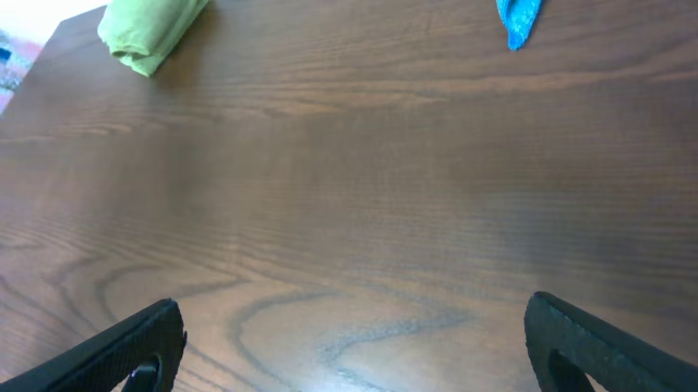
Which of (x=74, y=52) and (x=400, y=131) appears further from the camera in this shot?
(x=74, y=52)

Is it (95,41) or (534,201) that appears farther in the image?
(95,41)

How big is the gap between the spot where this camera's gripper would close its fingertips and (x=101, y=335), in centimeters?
5.5

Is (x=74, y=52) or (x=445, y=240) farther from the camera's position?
(x=74, y=52)

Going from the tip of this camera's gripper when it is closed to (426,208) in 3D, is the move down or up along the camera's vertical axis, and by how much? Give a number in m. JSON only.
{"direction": "up", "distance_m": 0.024}

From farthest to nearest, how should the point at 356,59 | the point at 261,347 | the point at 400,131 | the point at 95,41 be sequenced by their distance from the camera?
the point at 95,41 → the point at 356,59 → the point at 400,131 → the point at 261,347

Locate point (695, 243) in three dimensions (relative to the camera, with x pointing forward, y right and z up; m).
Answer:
(0.204, 0.203, -0.028)

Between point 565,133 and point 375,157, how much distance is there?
0.485 feet

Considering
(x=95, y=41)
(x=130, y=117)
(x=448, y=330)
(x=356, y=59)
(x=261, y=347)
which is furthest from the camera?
(x=95, y=41)

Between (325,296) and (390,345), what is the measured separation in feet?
0.21

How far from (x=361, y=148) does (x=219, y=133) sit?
0.632 ft

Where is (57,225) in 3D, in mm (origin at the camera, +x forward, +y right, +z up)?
(490, -404, -44)

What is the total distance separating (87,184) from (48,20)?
2.411 feet

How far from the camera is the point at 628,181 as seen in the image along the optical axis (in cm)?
22.9

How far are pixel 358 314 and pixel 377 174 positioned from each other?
11.7cm

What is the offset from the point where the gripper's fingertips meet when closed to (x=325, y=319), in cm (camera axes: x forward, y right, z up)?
(18.3, -1.6, -6.4)

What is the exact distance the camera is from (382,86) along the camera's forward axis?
348 mm

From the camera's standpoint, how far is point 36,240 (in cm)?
49.7

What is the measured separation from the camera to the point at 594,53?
0.27 m

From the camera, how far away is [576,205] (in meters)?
0.24

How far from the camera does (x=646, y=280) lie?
206mm

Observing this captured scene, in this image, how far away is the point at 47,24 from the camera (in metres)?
0.93

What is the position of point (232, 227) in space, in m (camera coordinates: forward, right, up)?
(0.355, -0.114, -0.033)

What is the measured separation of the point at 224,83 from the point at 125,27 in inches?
8.46

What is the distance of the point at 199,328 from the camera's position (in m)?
0.32

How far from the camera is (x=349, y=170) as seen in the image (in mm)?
325

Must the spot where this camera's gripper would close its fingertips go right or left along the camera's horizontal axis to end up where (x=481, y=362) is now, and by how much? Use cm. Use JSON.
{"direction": "right", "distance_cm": 8.7}
